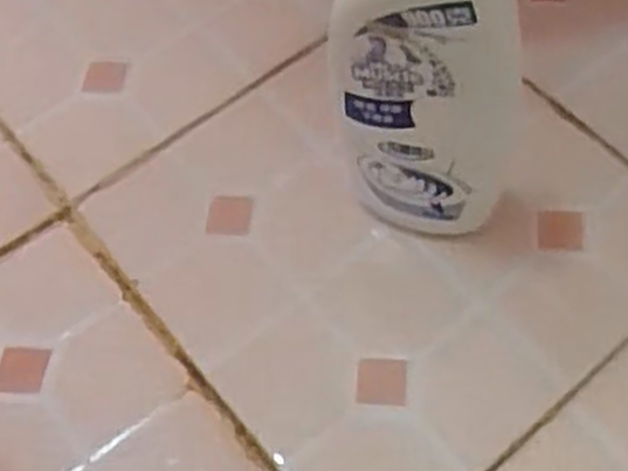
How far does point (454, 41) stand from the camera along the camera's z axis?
438mm

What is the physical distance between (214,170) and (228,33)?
0.435ft

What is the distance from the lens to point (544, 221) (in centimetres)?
59.1

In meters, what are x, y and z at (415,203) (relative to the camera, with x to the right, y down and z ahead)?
(0.062, -0.019, 0.564)

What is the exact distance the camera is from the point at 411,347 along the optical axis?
55.5 cm

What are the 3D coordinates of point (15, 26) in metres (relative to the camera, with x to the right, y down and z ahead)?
(-0.225, -0.159, 0.716)

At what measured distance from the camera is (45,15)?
707 millimetres

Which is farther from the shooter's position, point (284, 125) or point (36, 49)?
point (36, 49)

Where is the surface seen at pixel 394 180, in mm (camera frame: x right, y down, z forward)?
(48, -33, 557)

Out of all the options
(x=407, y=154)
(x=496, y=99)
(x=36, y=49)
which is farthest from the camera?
(x=36, y=49)

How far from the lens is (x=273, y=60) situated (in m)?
0.68

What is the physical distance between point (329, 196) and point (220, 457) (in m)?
0.17

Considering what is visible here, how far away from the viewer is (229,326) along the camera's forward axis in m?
0.57

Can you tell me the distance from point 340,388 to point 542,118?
0.782ft

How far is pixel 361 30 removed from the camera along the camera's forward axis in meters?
0.46

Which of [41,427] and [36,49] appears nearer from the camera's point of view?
[41,427]

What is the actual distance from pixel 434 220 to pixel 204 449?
189 mm

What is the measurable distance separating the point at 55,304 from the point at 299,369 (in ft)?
0.52

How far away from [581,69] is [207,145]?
269 millimetres

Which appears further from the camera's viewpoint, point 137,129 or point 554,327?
point 137,129

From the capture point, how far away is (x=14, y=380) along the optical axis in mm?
571

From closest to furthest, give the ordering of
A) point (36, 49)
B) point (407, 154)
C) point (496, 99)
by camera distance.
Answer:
point (496, 99) < point (407, 154) < point (36, 49)

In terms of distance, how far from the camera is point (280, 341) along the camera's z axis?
566 millimetres
